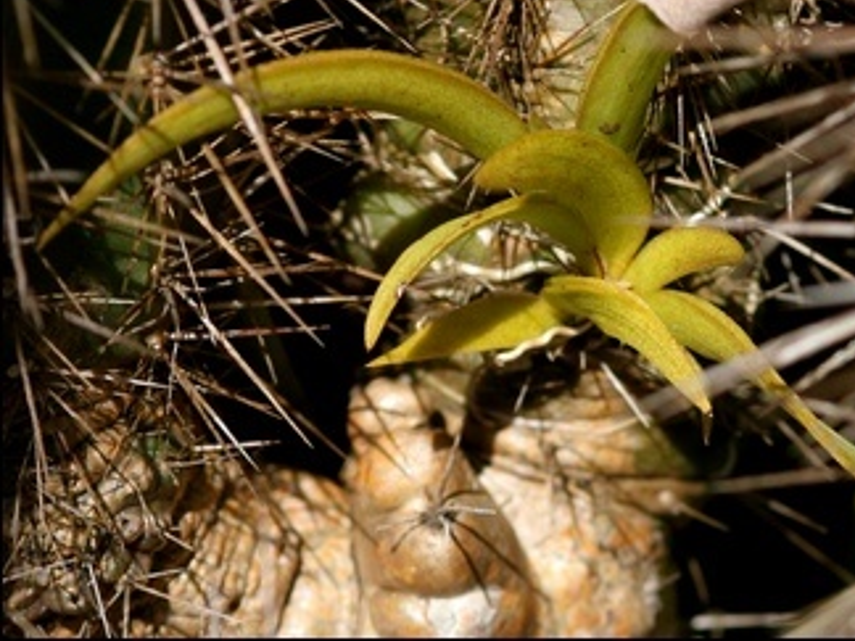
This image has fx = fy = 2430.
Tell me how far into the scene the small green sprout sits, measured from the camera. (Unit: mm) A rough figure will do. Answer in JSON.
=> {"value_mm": 316}
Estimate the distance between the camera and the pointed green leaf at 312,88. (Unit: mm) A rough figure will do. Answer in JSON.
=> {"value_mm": 293}
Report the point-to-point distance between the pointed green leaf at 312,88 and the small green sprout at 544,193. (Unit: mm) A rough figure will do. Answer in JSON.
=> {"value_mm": 38}
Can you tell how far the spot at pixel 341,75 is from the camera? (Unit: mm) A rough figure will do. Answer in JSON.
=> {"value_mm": 294}
